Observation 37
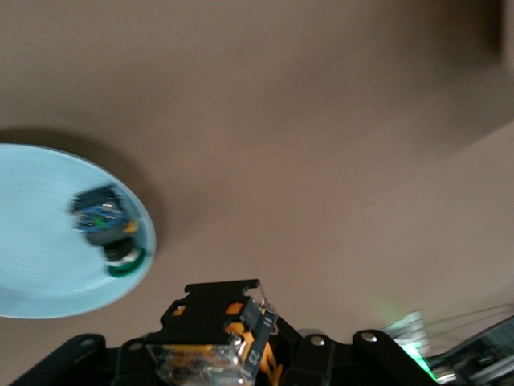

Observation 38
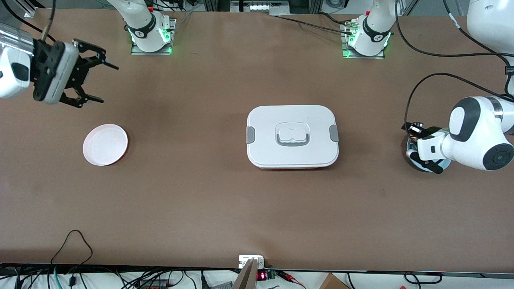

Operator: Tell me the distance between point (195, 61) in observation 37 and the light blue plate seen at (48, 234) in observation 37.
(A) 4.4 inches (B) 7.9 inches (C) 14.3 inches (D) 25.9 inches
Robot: B
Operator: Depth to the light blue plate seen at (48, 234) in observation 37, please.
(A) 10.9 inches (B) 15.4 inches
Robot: A
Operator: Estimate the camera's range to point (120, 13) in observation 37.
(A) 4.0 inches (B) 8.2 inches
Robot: B
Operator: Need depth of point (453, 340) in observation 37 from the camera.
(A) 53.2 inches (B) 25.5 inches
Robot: B
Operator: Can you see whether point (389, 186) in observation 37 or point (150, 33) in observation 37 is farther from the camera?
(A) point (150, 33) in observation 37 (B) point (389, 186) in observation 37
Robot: B
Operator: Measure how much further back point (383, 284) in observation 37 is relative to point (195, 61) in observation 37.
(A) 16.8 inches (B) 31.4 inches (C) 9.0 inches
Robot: C
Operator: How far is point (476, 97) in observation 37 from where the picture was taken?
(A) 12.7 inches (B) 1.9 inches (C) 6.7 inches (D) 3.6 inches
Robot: A
